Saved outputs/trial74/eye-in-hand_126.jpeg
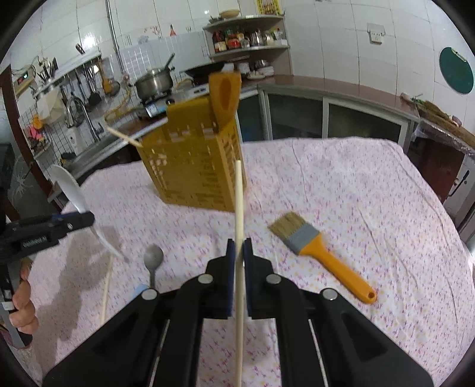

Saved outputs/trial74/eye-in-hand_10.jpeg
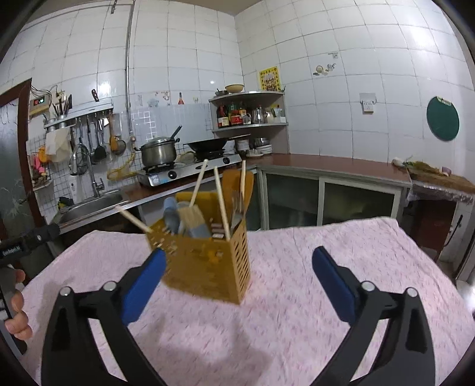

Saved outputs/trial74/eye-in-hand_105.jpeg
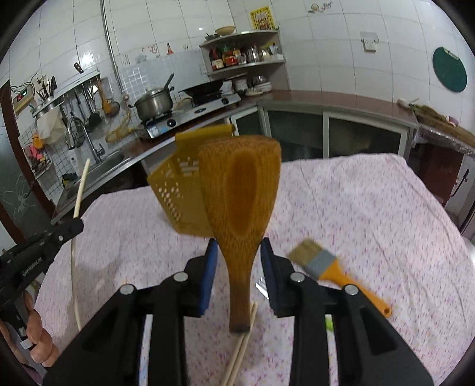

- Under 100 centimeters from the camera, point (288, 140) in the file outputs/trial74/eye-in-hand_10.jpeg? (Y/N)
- N
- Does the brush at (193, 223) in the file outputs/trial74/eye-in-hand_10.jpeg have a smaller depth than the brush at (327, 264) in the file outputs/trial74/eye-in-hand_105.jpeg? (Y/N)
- N
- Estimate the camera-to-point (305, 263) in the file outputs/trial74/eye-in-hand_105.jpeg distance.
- 22.4 centimeters
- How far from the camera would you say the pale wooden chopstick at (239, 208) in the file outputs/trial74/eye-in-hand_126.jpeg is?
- 13.6 centimeters
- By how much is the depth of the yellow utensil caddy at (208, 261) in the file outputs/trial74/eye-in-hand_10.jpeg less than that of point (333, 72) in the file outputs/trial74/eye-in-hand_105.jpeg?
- 86.6 centimeters
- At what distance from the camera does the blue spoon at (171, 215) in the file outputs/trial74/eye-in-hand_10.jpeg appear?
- 31.4 centimeters
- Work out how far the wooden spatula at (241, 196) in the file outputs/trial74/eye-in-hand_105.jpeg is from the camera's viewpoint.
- 9.5 centimeters
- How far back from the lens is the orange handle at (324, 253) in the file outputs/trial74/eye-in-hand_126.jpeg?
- 19.9 centimeters
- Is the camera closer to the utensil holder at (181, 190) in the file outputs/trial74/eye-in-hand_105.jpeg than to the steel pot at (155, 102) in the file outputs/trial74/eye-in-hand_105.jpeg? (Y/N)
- Y
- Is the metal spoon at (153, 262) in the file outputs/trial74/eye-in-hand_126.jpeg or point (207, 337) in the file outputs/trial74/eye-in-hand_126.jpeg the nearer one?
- point (207, 337) in the file outputs/trial74/eye-in-hand_126.jpeg
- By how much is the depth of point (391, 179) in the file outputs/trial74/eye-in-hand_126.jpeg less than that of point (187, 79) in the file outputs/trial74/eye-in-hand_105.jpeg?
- 109.3 centimeters
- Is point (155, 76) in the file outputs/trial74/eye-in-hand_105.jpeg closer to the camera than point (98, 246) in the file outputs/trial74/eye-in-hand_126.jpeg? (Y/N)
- N
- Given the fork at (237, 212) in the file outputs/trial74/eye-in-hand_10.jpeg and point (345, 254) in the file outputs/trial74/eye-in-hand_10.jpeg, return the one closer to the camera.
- the fork at (237, 212) in the file outputs/trial74/eye-in-hand_10.jpeg
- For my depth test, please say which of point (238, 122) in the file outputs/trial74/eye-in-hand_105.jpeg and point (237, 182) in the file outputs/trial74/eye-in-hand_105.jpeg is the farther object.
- point (238, 122) in the file outputs/trial74/eye-in-hand_105.jpeg
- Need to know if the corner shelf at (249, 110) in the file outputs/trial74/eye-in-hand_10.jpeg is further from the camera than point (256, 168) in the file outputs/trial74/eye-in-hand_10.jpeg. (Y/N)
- Y
